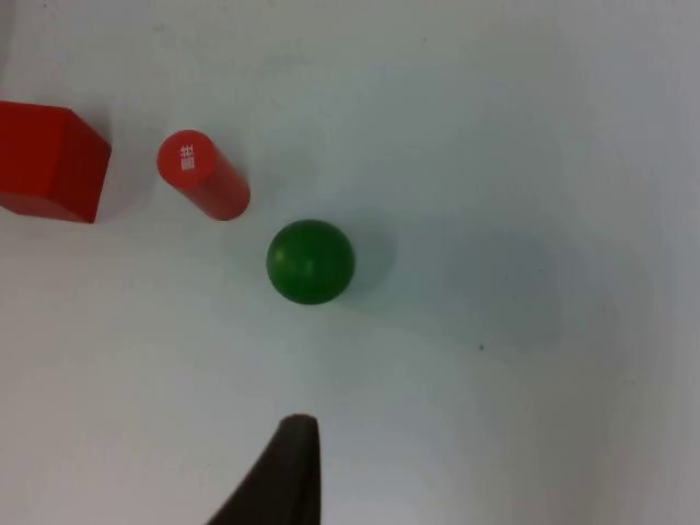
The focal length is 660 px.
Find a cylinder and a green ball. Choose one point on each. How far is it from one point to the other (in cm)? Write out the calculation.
Cylinder: pixel (203, 175), depth ≈ 31.2 cm
Green ball: pixel (311, 260), depth ≈ 31.9 cm
Offset across the image ≈ 6.3 cm
Depth offset = 31.9 - 31.2 = 0.7 cm
Distance = sqrt(offset across the image^2 + depth offset^2) = sqrt(6.3^2 + 0.7^2) = 6.3 cm
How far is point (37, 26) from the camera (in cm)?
41.0
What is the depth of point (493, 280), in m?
0.346
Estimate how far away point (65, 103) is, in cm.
39.6
